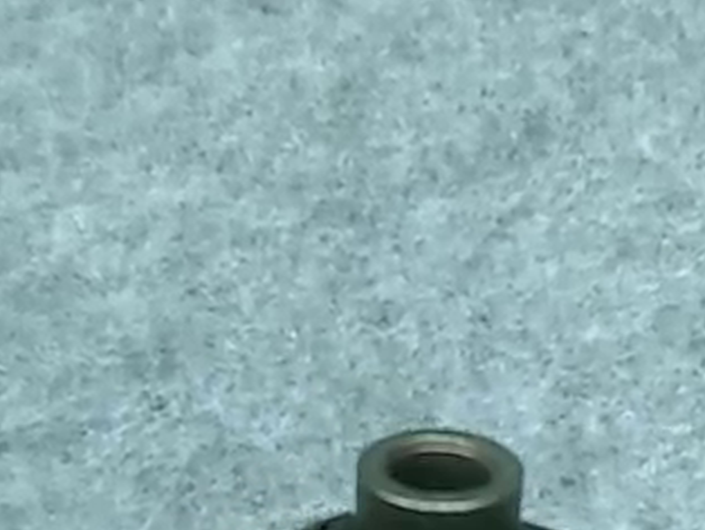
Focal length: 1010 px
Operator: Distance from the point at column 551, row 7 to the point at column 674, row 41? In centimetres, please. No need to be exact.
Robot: Around 2cm.
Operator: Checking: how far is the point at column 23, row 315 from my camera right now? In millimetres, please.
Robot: Around 167mm.
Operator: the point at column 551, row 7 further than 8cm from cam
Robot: Yes.
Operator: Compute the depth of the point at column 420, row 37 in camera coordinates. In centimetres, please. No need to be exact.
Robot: Around 16cm.
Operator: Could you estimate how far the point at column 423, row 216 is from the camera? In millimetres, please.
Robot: Around 161mm.
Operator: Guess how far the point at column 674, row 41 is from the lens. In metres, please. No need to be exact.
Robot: Around 0.16m.
